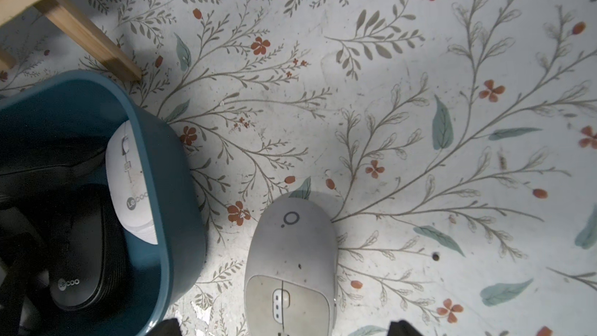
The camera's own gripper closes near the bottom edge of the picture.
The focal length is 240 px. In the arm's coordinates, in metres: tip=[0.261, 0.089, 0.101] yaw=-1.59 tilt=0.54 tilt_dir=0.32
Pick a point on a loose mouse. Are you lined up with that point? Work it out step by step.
Loose mouse: pixel (290, 278)
Spot straight below the gripper: (306, 288)
Offset right in the picture ≈ -0.009 m
Offset up in the picture ≈ 0.005 m
Picture right, in the arm's axes = (cos(yaw), sin(yaw)) = (cos(-1.59), sin(-1.59)) = (-0.019, -1.000)
Picture up, in the arm's axes = (-sin(yaw), cos(yaw)) = (1.000, -0.019)
Move = offset right * picture right + offset up * picture up = -0.009 * (-0.019, -1.000) + 0.005 * (1.000, -0.019) = (0.005, 0.009) m
New position = tip + move = (0.261, 0.089) + (0.005, 0.009) = (0.266, 0.098) m
Distance to move = sqrt(0.005^2 + 0.009^2) = 0.010 m
Lined up (within 0.02 m)? 0.010 < 0.02, so yes
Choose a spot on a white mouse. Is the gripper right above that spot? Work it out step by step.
White mouse: pixel (130, 177)
Spot straight below the gripper: (306, 288)
Offset right in the picture ≈ -0.132 m
Offset up in the picture ≈ 0.065 m
Picture right, in the arm's axes = (cos(yaw), sin(yaw)) = (cos(-1.59), sin(-1.59)) = (-0.019, -1.000)
Picture up, in the arm's axes = (-sin(yaw), cos(yaw)) = (1.000, -0.019)
Move = offset right * picture right + offset up * picture up = -0.132 * (-0.019, -1.000) + 0.065 * (1.000, -0.019) = (0.068, 0.131) m
New position = tip + move = (0.261, 0.089) + (0.068, 0.131) = (0.329, 0.220) m
Distance to move = sqrt(0.068^2 + 0.131^2) = 0.148 m
Lined up (within 0.02 m)? 0.148 >= 0.02, so no
